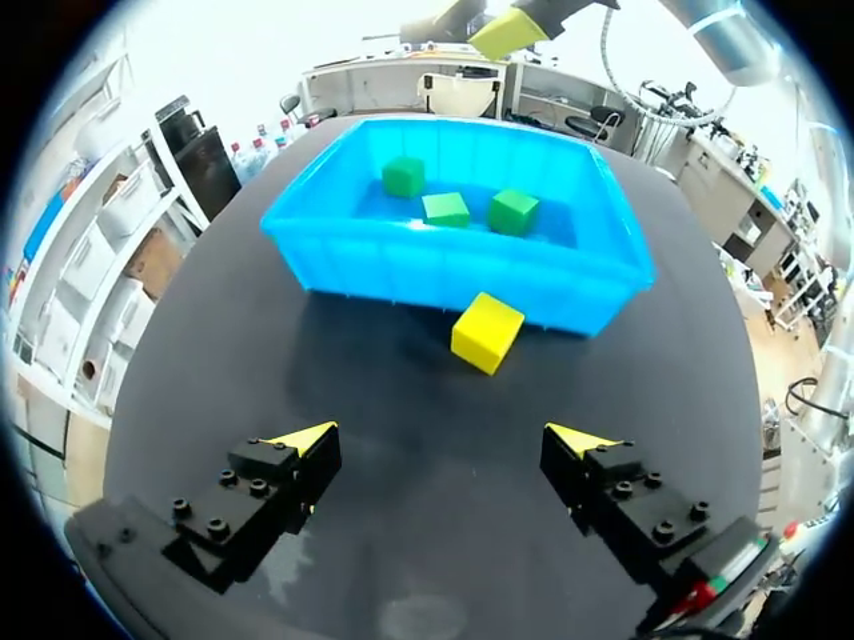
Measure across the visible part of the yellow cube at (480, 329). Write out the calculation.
True size ~ 3.1 cm
Edge pixels: (461, 317), (510, 347)
Size in the image = sqrt((510 - 461)**2 + (347 - 317)**2) = 57 px
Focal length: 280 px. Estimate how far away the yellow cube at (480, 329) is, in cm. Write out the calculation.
Depth = focal length * true size / size in the image = 280 * 3.1 / 57 = 15.2 cm
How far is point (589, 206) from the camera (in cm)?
20.0
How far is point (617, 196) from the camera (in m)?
0.15
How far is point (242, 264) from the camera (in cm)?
21.7
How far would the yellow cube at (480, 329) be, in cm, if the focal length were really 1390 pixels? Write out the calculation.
Depth = focal length * true size / size in the image = 1390 * 3.1 / 57 = 75.6 cm
